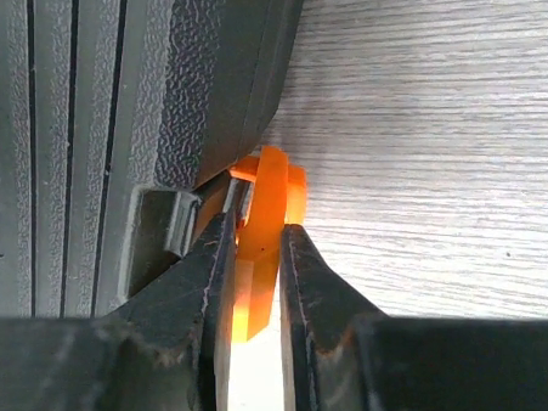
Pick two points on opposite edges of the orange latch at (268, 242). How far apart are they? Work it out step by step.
Real size ≈ 4.7 cm
Edge pixels: (267, 146), (269, 314)
Apparent size = sqrt((269 - 267)^2 + (314 - 146)^2) = 168 px
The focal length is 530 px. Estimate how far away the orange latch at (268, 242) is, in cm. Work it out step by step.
Depth = focal length * real size / apparent size = 530 * 4.7 / 168 = 14.8 cm
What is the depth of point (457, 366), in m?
0.032
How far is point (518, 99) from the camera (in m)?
0.150
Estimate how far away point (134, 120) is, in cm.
12.1
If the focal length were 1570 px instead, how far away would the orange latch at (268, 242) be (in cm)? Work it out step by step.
Depth = focal length * real size / apparent size = 1570 * 4.7 / 168 = 43.9 cm
